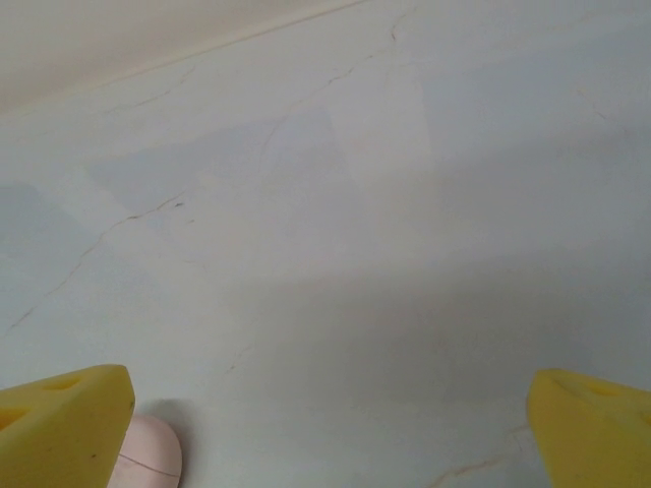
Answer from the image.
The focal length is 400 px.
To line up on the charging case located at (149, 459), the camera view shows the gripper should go down.
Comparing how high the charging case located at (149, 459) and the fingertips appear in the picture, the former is lower.
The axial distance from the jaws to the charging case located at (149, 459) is 4.0 centimeters.
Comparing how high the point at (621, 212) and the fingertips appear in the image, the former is higher.
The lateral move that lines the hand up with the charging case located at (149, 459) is 7.6 centimeters left.
